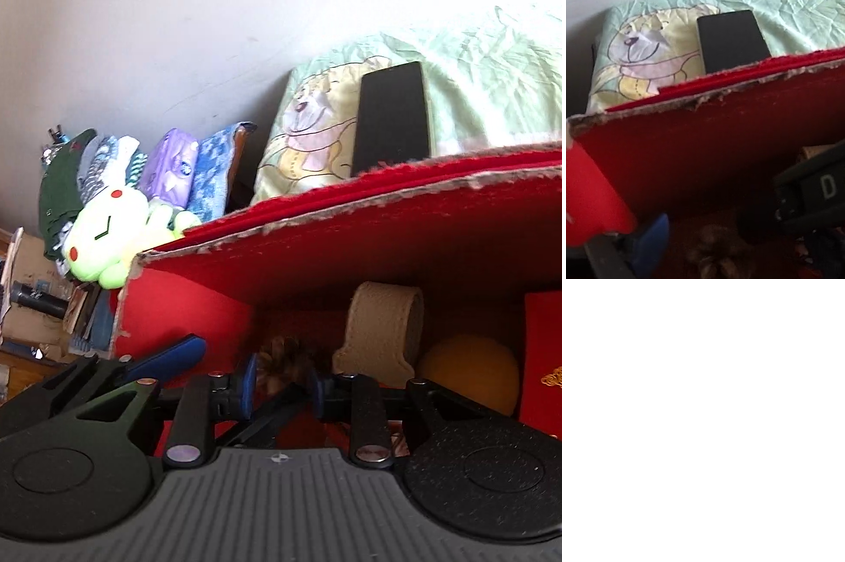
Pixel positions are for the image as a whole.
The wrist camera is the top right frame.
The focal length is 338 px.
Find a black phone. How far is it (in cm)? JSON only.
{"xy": [733, 42], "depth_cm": 37.1}
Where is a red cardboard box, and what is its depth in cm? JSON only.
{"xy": [686, 154], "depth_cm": 18.5}
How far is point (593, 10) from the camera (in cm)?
48.1
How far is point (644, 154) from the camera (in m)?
0.176
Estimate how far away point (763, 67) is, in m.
0.163
